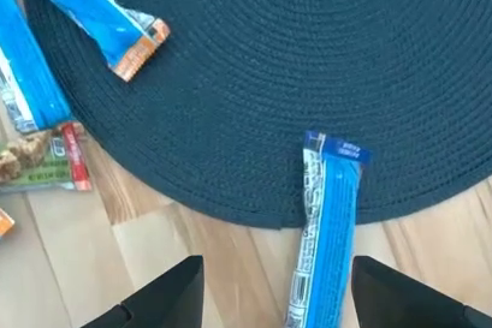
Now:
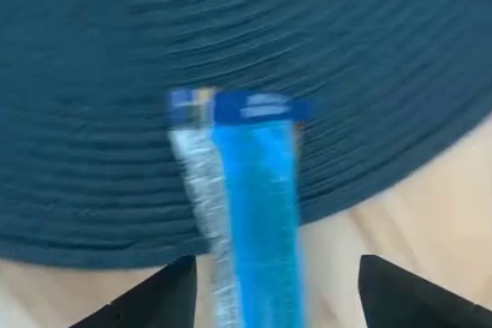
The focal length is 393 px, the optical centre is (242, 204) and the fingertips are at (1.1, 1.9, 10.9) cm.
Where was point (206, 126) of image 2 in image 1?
[320, 151]
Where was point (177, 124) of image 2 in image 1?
[307, 146]
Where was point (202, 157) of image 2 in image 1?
[319, 163]
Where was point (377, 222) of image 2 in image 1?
[397, 234]
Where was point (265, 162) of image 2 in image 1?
[344, 179]
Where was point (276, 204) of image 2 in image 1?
[345, 207]
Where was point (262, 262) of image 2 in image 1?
[331, 244]
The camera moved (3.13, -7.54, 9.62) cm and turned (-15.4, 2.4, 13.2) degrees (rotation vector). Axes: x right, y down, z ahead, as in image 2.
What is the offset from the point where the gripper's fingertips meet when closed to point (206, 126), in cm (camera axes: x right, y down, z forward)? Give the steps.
In image 1: (320, 151)
Lens distortion: small
Without the rotation = (320, 151) rotated by (15.4, -2.4, -13.2) degrees = (281, 22)
Disparity in y = 22 − 126 = -104 px
Pixels from centre = 22 − 204 = -182 px
Depth = (focal length × move down − pixels from centre × move ahead) ÷ disparity = (393 × (-7.54) − (-182) × 9.62) ÷ (-104) = (-2963.22 − (-1750.84)) ÷ (-104) = -1212.38 ÷ (-104) = 11.7 cm
Right of the camera = (x − centre x) × depth ÷ focal length = (206 − 242) × 11.7 ÷ 393 = -1.1 cm
Down from the camera = (y − centre y) × depth ÷ focal length = (126 − 204) × 11.7 ÷ 393 = -2.3 cm
From the fingertips = (right, down, depth) − fingertips = (-1.1, -2.3, 11.7) − (1.1, 1.9, 10.9) = (-2.2, -4.2, 0.8) cm
Is that point where the fingertips would close? no
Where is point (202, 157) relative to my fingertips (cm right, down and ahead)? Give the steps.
In image 1: (319, 163)
Lens distortion: small
Without the rotation = (319, 163) rotated by (15.4, -2.4, -13.2) degrees = (282, 36)
Disparity in y = 36 − 157 = -121 px
Pixels from centre = 36 − 204 = -168 px
Depth = (focal length × move down − pixels from centre × move ahead) ÷ disparity = (393 × (-7.54) − (-168) × 9.62) ÷ (-121) = (-2963.22 − (-1616.16)) ÷ (-121) = -1347.06 ÷ (-121) = 11.1 cm
Right of the camera = (x − centre x) × depth ÷ focal length = (202 − 242) × 11.1 ÷ 393 = -1.1 cm
Down from the camera = (y − centre y) × depth ÷ focal length = (157 − 204) × 11.1 ÷ 393 = -1.3 cm
From the fingertips = (right, down, depth) − fingertips = (-1.1, -1.3, 11.1) − (1.1, 1.9, 10.9) = (-2.2, -3.2, 0.2) cm
Is that point where the fingertips would close? no
